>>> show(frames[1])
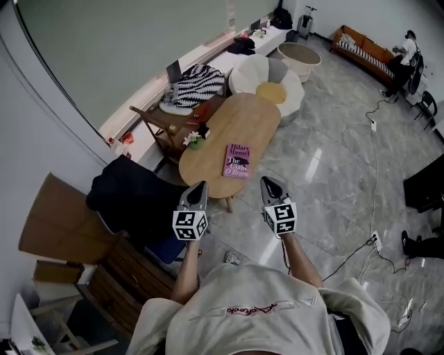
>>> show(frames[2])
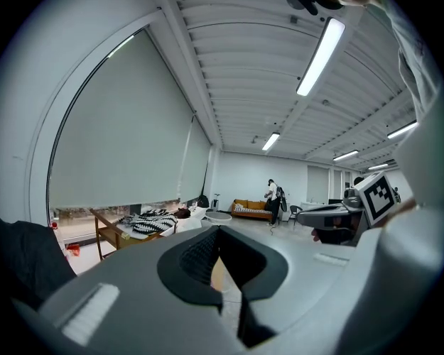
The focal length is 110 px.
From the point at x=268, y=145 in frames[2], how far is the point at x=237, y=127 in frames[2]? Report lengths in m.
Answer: 1.16 m.
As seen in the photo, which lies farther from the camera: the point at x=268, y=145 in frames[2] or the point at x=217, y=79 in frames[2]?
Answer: The point at x=268, y=145 in frames[2].
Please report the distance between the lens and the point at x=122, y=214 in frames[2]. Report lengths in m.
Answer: 0.90 m.
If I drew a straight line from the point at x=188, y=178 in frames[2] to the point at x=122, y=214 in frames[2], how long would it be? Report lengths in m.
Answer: 1.50 m.
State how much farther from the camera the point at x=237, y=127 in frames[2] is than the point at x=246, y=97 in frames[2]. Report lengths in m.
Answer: 1.23 m.
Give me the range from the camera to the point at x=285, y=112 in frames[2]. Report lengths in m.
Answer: 2.06 m.
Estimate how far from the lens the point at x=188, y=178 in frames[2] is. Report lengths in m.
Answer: 2.30 m.
